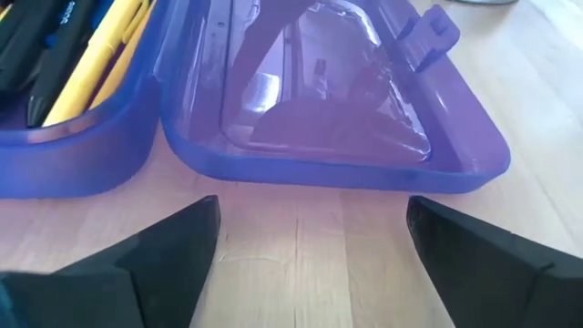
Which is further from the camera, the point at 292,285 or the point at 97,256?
the point at 292,285

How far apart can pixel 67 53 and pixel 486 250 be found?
0.179 m

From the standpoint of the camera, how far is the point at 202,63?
0.151 metres

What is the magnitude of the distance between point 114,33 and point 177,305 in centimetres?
12.2

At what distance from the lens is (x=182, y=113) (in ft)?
0.423

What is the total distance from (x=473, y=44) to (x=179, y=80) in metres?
0.198

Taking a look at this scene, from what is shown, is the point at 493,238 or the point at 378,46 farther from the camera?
the point at 378,46

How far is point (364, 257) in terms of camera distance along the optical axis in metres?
0.104

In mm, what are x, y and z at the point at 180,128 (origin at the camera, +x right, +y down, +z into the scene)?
(-46, -14, 124)

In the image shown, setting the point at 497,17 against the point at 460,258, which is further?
the point at 497,17

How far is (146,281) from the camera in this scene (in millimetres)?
60

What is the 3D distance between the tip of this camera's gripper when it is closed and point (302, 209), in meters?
0.007

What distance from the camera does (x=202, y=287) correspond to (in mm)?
91

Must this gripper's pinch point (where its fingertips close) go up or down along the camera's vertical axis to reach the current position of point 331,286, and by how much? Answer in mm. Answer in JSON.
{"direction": "down", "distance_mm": 22}

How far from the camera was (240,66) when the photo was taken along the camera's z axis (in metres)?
0.155

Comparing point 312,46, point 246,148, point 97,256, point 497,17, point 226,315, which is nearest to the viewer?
point 97,256

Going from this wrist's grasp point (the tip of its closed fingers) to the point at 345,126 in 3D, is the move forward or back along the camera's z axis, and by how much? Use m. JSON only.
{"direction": "forward", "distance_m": 0.028}

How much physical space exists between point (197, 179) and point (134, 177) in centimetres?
2.3

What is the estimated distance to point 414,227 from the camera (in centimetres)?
10.6

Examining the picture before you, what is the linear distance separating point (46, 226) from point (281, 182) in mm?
80

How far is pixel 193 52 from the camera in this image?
152 millimetres

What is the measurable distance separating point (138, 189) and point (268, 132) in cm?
5.6

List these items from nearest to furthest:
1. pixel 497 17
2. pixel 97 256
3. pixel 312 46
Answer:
1. pixel 97 256
2. pixel 312 46
3. pixel 497 17

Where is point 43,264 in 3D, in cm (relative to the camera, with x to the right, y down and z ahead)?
(-7.5, 3.1, 8.9)

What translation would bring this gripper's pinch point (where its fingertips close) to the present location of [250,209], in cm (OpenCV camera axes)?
(-2.6, -0.2, 0.2)

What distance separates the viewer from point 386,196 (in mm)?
121

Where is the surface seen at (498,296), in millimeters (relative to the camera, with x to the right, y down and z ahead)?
(48, 31, 68)
